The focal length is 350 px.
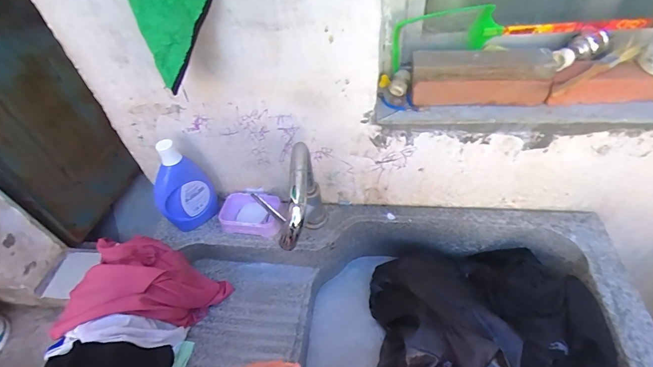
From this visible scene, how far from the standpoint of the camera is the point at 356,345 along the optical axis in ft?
2.278

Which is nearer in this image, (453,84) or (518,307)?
(453,84)

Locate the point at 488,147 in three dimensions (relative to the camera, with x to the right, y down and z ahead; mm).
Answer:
(276, -62, 592)

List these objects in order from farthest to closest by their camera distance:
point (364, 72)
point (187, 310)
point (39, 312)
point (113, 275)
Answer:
point (39, 312)
point (187, 310)
point (113, 275)
point (364, 72)

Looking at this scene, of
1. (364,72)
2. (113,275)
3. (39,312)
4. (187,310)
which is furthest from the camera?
(39,312)

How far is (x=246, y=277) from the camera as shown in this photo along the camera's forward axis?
0.742 meters

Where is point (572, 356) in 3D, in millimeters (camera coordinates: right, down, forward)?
(389, 274, 549)

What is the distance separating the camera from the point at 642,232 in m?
0.720

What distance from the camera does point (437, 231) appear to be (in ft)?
2.356

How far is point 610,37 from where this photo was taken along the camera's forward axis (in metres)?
0.539

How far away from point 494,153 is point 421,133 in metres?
0.136

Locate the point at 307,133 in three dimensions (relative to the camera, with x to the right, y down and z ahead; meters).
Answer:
(-0.034, -0.090, 0.623)

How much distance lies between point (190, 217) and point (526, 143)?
64.6 cm

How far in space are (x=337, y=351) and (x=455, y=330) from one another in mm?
264

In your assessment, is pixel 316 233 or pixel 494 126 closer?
pixel 494 126

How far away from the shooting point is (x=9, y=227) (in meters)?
1.361

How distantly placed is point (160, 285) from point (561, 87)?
705mm

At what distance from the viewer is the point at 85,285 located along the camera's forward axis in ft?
1.893

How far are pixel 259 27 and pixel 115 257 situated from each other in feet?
1.491

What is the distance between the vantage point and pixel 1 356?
1.428 metres

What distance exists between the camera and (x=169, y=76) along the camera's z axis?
481 mm

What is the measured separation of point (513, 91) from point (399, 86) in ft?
0.563

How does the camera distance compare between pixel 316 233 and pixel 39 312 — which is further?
pixel 39 312
